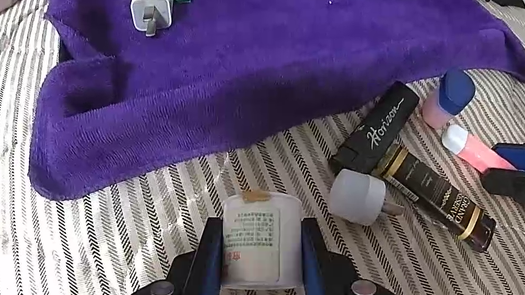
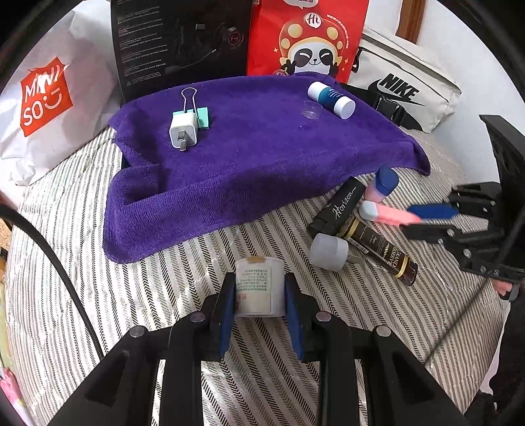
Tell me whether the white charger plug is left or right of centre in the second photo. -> left
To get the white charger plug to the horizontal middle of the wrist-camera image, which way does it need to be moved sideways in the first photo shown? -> right
